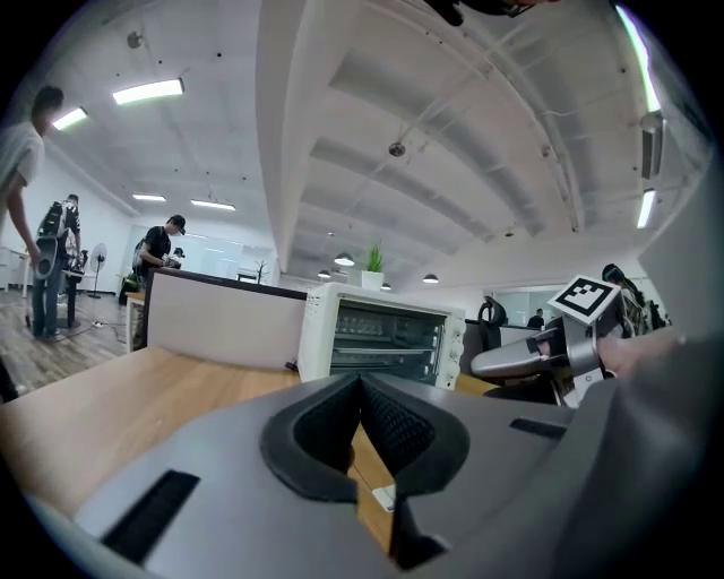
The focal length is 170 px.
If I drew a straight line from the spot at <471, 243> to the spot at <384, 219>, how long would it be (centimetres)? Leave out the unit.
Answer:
312.8
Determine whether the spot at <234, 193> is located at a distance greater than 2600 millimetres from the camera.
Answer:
yep
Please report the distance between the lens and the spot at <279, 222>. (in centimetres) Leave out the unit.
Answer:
240.4
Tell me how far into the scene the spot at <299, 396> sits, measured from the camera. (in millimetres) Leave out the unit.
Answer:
73
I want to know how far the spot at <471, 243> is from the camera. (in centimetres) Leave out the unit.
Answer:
493.3
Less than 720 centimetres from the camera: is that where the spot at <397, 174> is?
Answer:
yep
